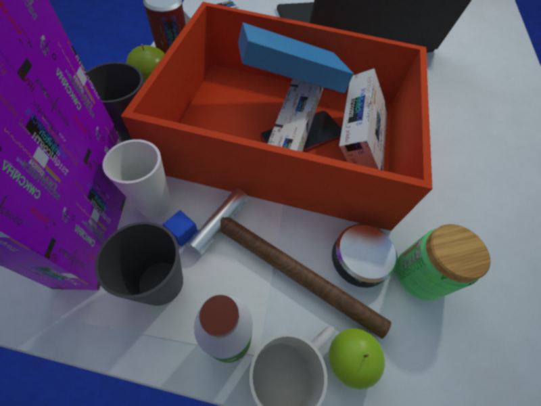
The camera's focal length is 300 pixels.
Q1. Depth of the box located at [292, 59] from the viewer, in cm? Number only.
A1. 43.2

Q2. In this picture, how far from the camera is the can located at [364, 256], in cm? Number only.
A2. 40.3

Q3. Compute the depth of the cup located at [136, 167] in camera coordinates. Give it in cm. Number only.
A3. 41.4

Q4. What is the depth value of the spot at pixel [323, 27], in cm? Number only.
A4. 52.1

